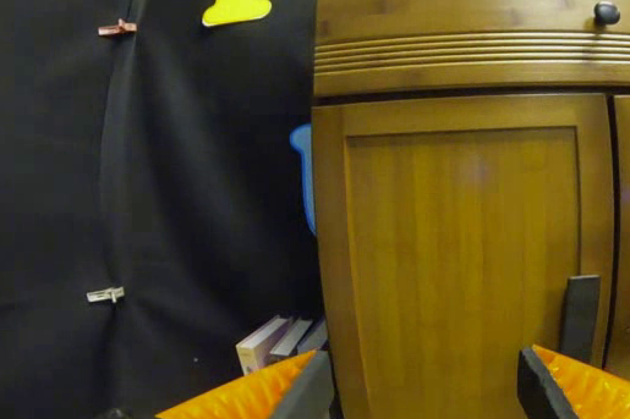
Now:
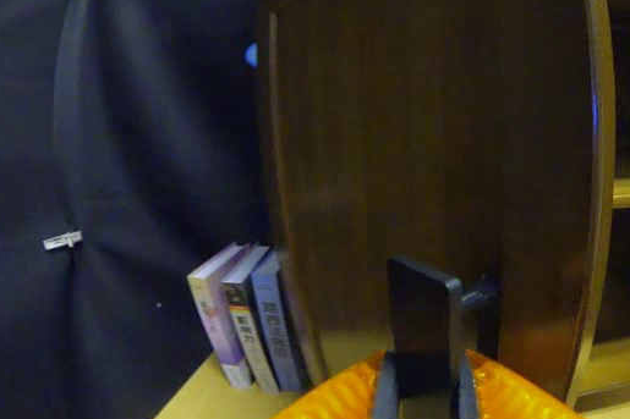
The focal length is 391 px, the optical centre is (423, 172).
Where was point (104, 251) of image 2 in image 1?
[146, 308]
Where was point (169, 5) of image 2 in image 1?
[212, 77]
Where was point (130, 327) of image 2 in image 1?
[165, 379]
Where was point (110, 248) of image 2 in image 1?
[153, 307]
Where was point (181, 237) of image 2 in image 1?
[223, 303]
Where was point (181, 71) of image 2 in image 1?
[227, 146]
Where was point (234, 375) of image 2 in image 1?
out of view
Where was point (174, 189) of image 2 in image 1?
[218, 257]
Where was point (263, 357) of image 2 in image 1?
out of view
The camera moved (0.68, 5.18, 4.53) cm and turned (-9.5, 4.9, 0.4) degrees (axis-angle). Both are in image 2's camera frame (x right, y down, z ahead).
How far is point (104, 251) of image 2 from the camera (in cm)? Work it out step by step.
Match in image 1: (146, 308)
Lens distortion: too large to triangulate
Estimated depth: about 68.6 cm
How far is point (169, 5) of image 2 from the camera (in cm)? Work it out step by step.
Match in image 1: (212, 77)
Lens distortion: too large to triangulate
Estimated depth: about 64.3 cm
